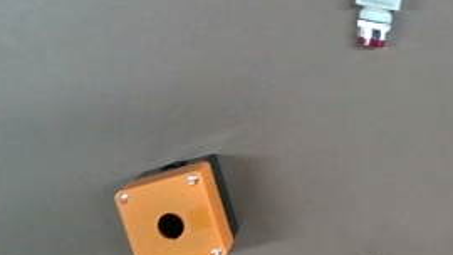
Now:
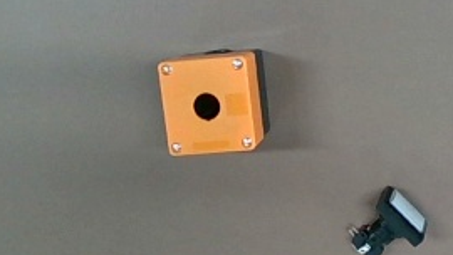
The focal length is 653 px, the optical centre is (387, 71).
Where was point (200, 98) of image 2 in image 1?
[162, 219]
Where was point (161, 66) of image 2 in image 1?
[118, 195]
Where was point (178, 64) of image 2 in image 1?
[135, 190]
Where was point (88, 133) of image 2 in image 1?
out of view
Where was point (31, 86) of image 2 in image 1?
out of view
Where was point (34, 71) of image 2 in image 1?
out of view
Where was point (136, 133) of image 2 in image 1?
out of view
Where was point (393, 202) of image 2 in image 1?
out of view
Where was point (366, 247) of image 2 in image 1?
out of view
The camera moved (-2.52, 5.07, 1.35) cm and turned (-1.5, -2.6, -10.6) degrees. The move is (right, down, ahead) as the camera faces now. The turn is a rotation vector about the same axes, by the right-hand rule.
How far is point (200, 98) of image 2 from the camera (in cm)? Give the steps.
Match in image 1: (162, 219)
Lens distortion: small
Corrected for the turn = (162, 219) rotated by (1.5, 2.6, 10.6) degrees = (174, 159)
Shift in y = 159 − 98 = 61 px
Pixels from centre = 159 − 71 = 88 px
Depth = (focal length × move down − pixels from centre × move ahead) / shift = (653 × 5.07 − 88 × 1.35) / 61 = (3310.71 − 118.8) / 61 = 3191.91 / 61 = 52.3 cm
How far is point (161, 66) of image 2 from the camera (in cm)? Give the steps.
Match in image 1: (118, 195)
Lens distortion: small
Corrected for the turn = (118, 195) rotated by (1.5, 2.6, 10.6) degrees = (137, 128)
Shift in y = 128 − 66 = 62 px
Pixels from centre = 128 − 71 = 57 px
Depth = (focal length × move down − pixels from centre × move ahead) / shift = (653 × 5.07 − 57 × 1.35) / 62 = (3310.71 − 76.95) / 62 = 3233.76 / 62 = 52.2 cm
